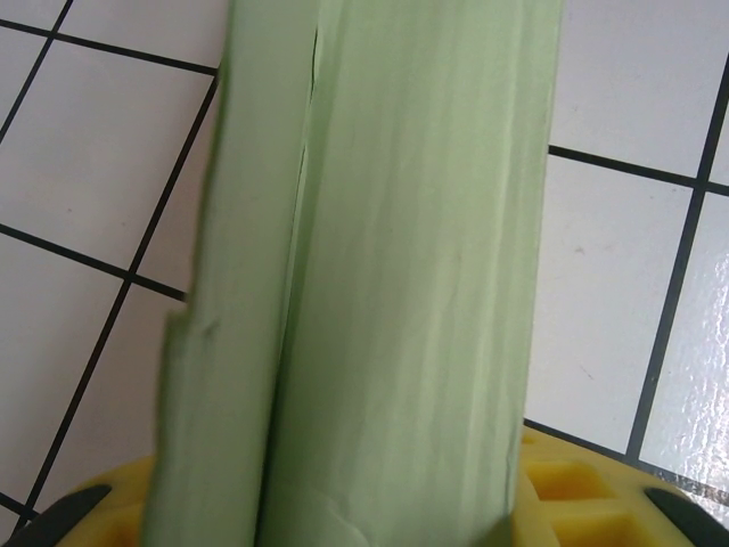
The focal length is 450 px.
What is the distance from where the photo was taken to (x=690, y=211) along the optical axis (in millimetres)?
158

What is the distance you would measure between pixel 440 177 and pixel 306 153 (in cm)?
1.9

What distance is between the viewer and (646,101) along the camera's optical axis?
0.17 meters

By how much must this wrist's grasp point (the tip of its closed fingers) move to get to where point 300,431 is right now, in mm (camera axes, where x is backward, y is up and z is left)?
(36, 14, 9)

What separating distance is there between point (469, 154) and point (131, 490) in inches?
2.66

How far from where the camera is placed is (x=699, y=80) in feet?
0.55

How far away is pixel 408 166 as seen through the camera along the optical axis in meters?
0.06

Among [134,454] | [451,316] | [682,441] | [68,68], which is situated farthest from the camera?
[68,68]

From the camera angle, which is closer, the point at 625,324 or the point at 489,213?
the point at 489,213

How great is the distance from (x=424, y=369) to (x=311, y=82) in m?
0.04

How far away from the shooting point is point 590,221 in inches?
6.41

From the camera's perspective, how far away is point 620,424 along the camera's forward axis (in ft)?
0.48

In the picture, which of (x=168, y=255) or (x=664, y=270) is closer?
(x=664, y=270)

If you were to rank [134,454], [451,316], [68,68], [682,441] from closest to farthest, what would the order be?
[451,316]
[682,441]
[134,454]
[68,68]

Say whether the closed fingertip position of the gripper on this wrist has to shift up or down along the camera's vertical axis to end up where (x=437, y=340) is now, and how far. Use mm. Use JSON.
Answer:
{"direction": "up", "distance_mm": 26}

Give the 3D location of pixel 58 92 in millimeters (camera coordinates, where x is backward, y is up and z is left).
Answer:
(-219, 90, 149)

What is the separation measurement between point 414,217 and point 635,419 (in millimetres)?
132

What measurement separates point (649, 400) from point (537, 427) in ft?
0.12

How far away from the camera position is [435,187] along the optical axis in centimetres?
6.2

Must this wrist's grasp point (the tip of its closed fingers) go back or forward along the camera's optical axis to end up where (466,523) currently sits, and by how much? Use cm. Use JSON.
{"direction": "back", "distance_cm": 3.6}

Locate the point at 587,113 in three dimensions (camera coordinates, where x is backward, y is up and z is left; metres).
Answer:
(-0.172, 0.062, -0.086)

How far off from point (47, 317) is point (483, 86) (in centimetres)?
20.6

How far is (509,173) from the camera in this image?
6.3cm

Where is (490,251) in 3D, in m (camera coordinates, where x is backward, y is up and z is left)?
(-0.061, 0.003, -0.017)

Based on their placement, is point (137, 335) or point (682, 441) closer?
point (682, 441)

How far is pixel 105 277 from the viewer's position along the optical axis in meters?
0.19

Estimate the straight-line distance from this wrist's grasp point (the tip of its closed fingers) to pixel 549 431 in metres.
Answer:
0.09
